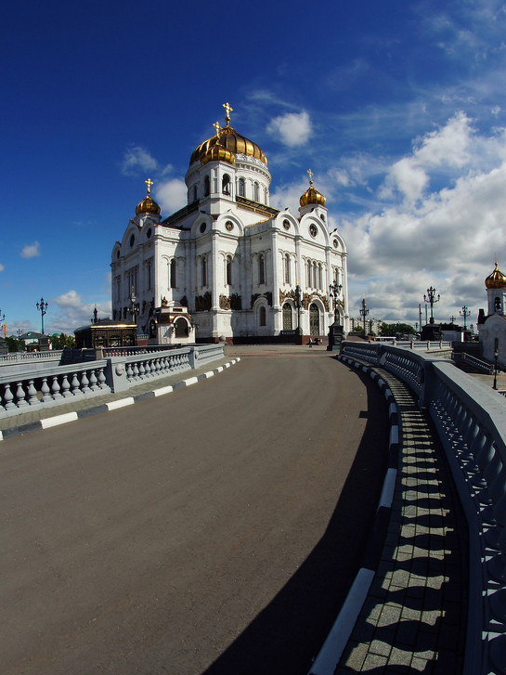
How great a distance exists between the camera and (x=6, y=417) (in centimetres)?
747

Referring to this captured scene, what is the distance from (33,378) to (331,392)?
21.5 ft

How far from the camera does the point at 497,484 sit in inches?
94.0

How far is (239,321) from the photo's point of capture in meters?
42.4

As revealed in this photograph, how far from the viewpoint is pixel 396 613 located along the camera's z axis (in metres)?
2.14

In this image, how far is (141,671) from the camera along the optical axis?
2019mm

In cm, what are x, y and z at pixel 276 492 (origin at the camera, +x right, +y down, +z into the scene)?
(23, 156, 397)

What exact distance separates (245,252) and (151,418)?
38.0 metres

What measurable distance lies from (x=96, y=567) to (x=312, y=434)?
3690 mm

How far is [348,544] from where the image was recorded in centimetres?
307

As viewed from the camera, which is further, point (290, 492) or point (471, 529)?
point (290, 492)

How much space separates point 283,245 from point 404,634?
137 feet

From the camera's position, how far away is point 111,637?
87.9 inches

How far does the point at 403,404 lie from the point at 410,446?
2.55m

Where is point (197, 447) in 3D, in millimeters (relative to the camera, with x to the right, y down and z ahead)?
(-774, 1513, 5425)

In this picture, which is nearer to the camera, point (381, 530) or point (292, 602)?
point (292, 602)

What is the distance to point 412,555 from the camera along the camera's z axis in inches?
103

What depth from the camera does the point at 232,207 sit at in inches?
1763

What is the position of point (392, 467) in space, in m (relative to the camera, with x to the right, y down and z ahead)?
(1.48, 1.38, 4.19)

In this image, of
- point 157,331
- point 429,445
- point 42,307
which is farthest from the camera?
point 42,307

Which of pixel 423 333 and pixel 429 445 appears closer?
pixel 429 445

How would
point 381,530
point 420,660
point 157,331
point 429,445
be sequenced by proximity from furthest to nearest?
point 157,331, point 429,445, point 381,530, point 420,660

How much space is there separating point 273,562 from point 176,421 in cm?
432
